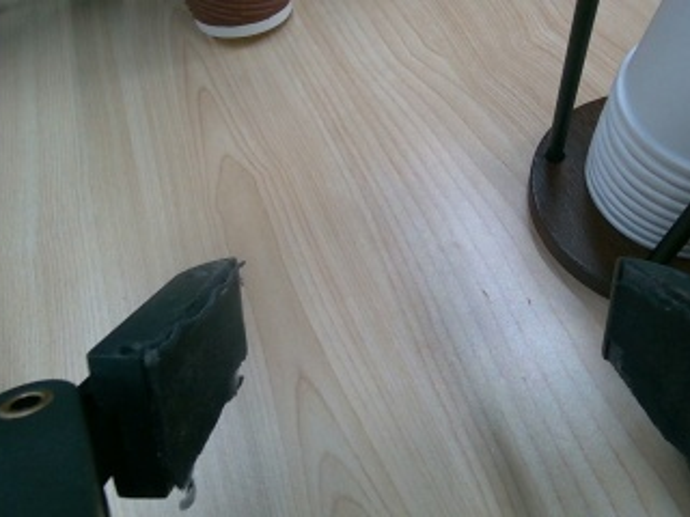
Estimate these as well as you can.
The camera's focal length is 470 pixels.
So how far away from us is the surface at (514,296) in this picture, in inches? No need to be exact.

7 in from the camera.

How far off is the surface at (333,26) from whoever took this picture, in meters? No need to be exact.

0.28 m, roughly.

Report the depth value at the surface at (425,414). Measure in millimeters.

Looks like 167 mm.

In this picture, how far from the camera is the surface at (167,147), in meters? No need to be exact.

0.26 m.

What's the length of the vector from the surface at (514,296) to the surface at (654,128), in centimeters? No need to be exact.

They're about 8 cm apart.

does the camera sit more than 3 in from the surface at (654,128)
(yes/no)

yes

